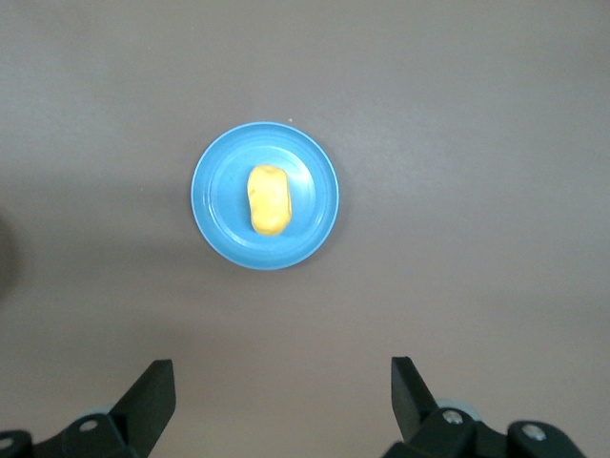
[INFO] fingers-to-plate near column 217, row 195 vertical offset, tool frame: up by 6.8 centimeters
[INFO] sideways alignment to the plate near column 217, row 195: left by 10.8 centimeters
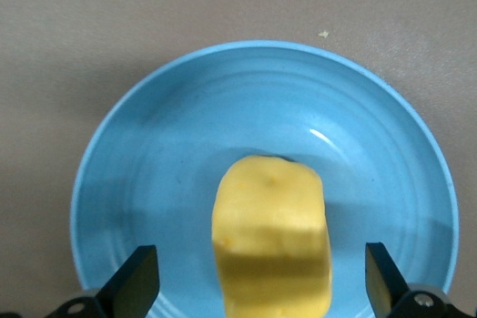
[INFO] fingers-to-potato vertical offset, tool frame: up by 0.8 centimeters
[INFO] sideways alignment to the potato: right by 0.4 centimeters
